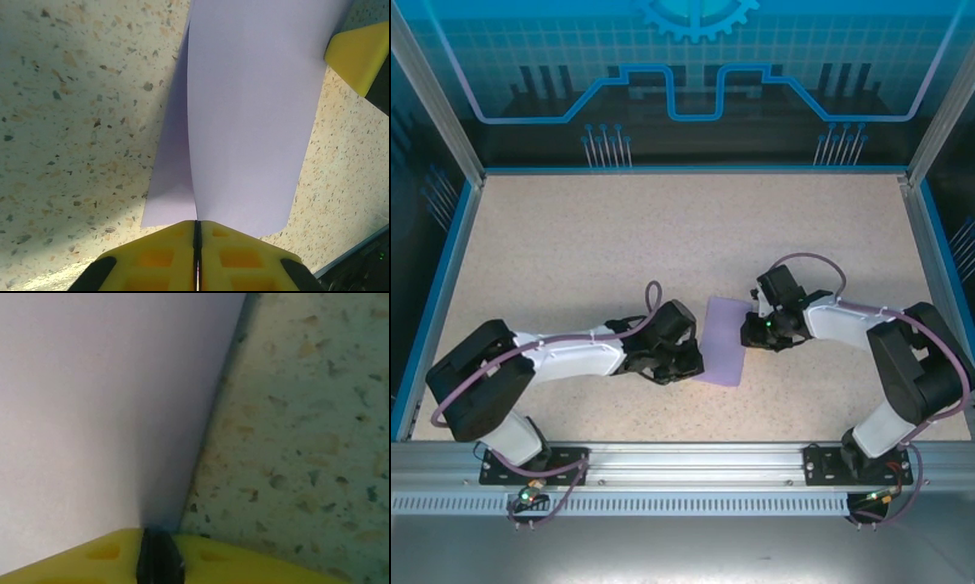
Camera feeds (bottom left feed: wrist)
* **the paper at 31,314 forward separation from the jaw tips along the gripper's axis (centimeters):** 2.1
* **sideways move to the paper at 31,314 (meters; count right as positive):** -0.025
